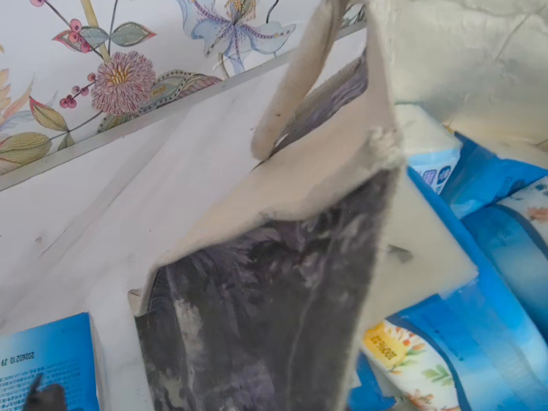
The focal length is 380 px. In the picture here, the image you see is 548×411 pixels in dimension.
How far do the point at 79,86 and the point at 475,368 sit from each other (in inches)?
16.78

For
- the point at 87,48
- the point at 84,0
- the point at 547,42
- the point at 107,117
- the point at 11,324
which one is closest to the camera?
the point at 547,42

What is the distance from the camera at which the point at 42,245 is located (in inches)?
13.82

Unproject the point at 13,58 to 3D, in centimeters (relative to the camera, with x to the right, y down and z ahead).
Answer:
(-26.1, -14.0, 33.3)

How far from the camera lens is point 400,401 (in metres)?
0.234

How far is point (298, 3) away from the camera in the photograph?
578 millimetres

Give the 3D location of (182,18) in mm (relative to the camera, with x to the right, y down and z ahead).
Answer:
(-115, -217, 451)

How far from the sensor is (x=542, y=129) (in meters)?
0.312

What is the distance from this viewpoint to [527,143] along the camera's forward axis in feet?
1.024

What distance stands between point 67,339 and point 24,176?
0.766 feet

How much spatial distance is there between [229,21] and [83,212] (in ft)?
1.013

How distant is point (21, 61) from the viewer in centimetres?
34.0

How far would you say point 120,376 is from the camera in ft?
1.017

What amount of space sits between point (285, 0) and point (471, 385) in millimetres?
502

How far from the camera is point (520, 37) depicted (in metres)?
0.267

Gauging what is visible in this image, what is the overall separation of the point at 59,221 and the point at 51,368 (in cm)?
17.2

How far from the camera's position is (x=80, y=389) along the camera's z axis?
0.240 meters

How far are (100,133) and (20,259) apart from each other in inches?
7.48

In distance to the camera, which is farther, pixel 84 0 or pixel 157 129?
pixel 157 129

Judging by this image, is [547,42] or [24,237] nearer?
[547,42]

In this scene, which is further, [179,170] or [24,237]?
[179,170]

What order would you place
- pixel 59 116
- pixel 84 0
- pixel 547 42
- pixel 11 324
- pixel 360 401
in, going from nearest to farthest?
pixel 360 401 → pixel 547 42 → pixel 11 324 → pixel 84 0 → pixel 59 116

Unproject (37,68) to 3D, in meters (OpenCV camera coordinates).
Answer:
(-0.252, -0.137, 0.358)
